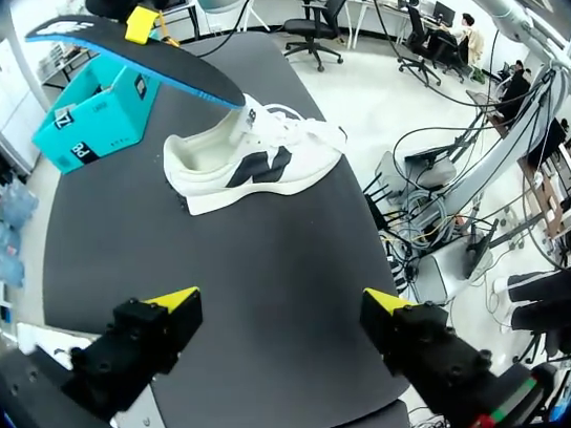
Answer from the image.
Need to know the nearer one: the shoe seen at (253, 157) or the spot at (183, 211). The shoe seen at (253, 157)
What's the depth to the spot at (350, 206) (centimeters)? 34.7 cm
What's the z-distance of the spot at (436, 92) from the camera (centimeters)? 197.7 cm
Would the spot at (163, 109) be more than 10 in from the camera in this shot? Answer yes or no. Yes
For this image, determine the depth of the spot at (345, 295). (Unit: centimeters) 28.7 cm
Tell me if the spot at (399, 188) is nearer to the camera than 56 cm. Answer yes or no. No
